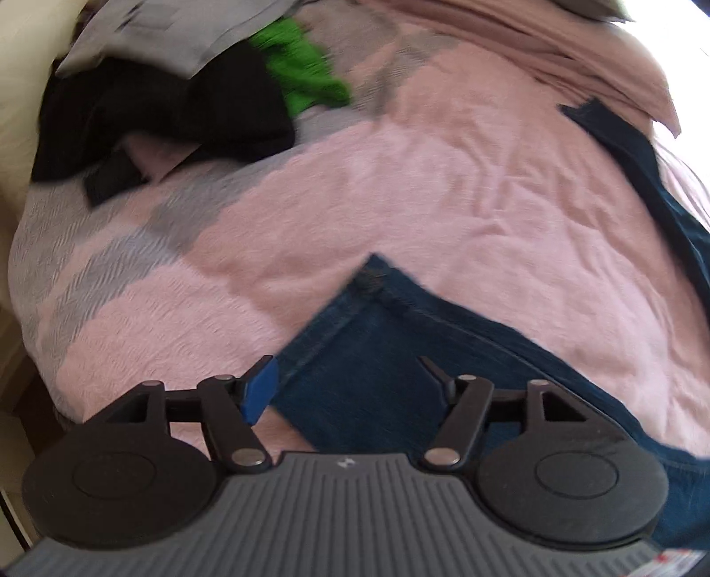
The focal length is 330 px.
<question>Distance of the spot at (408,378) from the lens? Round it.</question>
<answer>The estimated depth of the spot at (408,378) from the camera is 8 in.</answer>
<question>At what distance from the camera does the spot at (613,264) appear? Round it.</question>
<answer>The spot at (613,264) has a depth from the camera of 11 in.</answer>
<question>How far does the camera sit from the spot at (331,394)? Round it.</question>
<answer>Measured from the camera, the spot at (331,394) is 8 in away.</answer>
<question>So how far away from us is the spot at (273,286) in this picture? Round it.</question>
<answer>The distance between the lens and the spot at (273,286) is 10 in.</answer>
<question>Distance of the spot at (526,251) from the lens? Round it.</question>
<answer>Relative to the camera, the spot at (526,251) sits at a depth of 11 in.</answer>
